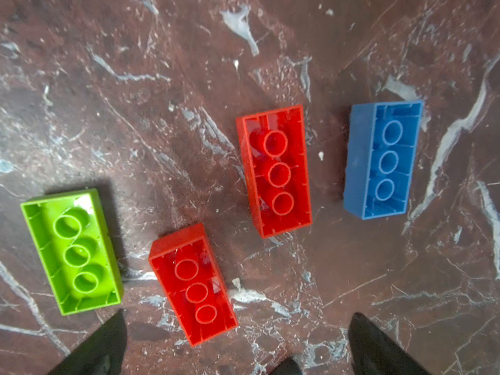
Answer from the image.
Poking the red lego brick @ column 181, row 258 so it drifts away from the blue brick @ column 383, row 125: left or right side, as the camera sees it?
right
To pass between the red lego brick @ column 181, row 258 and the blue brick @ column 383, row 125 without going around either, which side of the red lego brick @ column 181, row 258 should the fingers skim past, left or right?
right
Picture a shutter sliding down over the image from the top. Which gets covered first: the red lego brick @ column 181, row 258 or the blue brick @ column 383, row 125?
the blue brick
